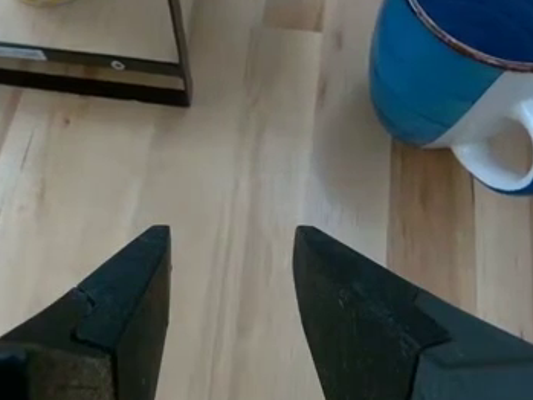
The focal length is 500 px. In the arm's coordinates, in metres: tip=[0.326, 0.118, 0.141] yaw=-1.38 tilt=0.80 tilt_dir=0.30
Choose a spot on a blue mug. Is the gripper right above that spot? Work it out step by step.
Blue mug: pixel (512, 3)
Where the gripper would land: (249, 330)
Gap right in the picture: about 0.132 m
Gap up in the picture: about 0.140 m
Picture right, in the arm's axes = (cos(yaw), sin(yaw)) = (cos(-1.38), sin(-1.38)) = (0.190, -0.982)
Picture up, in the arm's axes = (-sin(yaw), cos(yaw)) = (0.982, 0.190)
Move = gap right * picture right + gap up * picture up = 0.132 * (0.190, -0.982) + 0.140 * (0.982, 0.190) = (0.163, -0.103) m
Goal = tip + move = (0.326, 0.118) + (0.163, -0.103) = (0.489, 0.015) m
Distance to move = sqrt(0.163^2 + (-0.103)^2) = 0.193 m
Lined up (within 0.02 m)? 0.193 >= 0.02, so no
